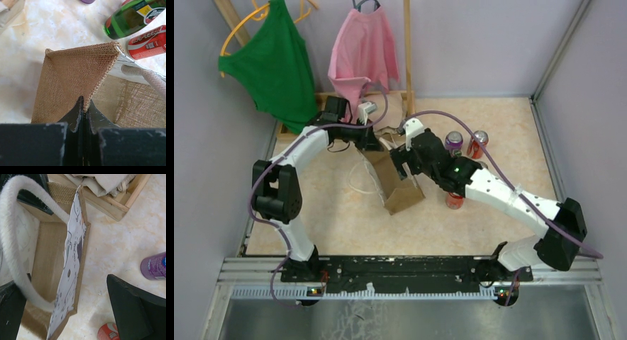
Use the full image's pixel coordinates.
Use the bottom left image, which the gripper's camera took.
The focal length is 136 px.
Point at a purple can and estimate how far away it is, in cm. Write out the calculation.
Pixel: (162, 265)
Edges: (161, 252), (161, 279)
Span in the image = 279 - 252 = 27 px
Physical span ≈ 5.9 cm
Distance from the camera = focal length × physical span / span in the image = 136 × 5.9 / 27 = 29.7 cm
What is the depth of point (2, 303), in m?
0.09
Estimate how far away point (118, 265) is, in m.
0.37
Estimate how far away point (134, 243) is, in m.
0.38
